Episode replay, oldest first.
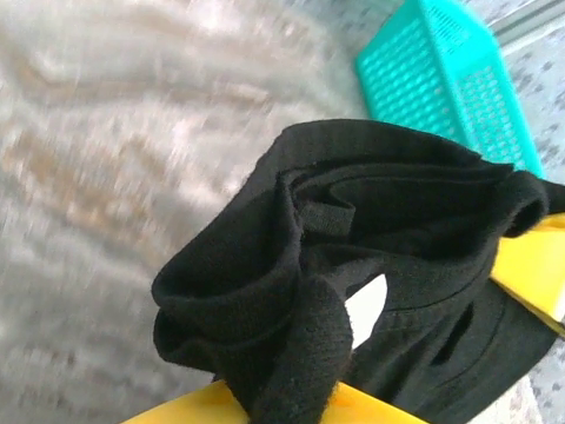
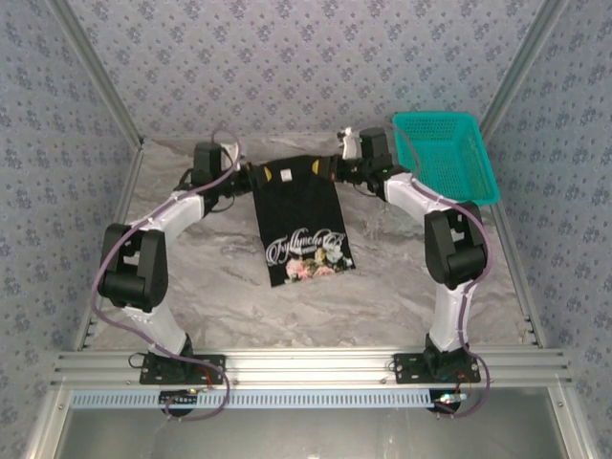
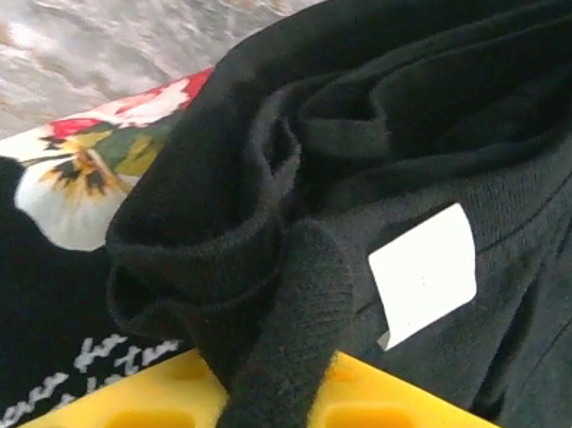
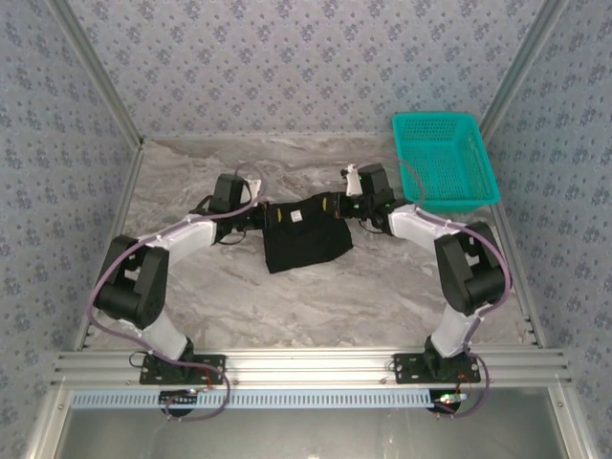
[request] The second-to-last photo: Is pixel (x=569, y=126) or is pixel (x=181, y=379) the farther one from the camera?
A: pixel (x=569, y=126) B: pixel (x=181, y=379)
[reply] A
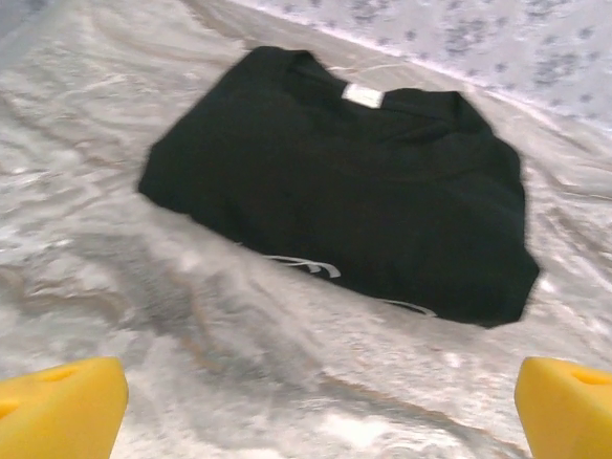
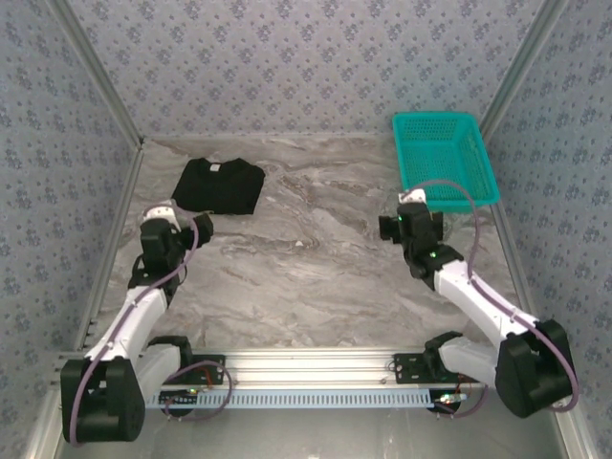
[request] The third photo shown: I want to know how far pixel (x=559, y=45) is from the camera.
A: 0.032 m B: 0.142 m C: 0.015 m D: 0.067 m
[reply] B
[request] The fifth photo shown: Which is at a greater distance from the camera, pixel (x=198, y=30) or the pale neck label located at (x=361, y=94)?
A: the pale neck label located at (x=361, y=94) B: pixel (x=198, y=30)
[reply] B
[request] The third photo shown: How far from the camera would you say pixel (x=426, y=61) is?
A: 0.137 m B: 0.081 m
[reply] A
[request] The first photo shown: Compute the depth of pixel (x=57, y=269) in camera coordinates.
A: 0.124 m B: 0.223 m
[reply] B
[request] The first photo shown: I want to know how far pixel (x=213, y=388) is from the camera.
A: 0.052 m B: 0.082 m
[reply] B
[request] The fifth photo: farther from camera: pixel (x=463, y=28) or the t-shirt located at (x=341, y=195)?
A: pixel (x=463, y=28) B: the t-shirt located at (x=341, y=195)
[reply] A
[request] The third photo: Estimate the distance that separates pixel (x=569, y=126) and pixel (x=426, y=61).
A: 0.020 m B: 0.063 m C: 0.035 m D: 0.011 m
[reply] C
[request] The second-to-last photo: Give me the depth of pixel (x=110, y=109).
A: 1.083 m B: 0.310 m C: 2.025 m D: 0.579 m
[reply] B
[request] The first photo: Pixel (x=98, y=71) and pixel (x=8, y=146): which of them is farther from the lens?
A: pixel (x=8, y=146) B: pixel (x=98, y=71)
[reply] B
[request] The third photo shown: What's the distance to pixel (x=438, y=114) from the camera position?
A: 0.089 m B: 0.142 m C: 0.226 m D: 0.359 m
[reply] B
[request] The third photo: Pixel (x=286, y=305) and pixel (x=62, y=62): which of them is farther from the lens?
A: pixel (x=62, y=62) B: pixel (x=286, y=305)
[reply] A
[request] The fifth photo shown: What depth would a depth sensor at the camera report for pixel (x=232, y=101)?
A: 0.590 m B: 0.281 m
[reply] B
